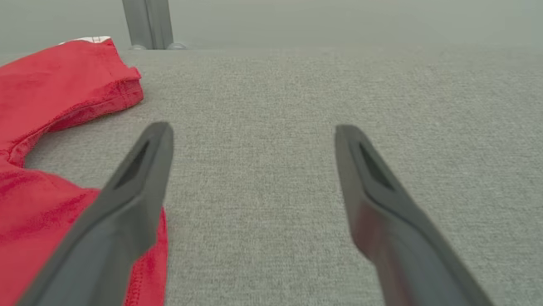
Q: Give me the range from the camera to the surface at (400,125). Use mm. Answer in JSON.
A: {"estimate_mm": 298}
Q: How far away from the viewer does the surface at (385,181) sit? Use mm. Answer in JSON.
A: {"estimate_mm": 90}
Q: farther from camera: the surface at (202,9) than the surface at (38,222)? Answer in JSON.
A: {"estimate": true}
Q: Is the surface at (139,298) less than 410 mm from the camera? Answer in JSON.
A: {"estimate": true}
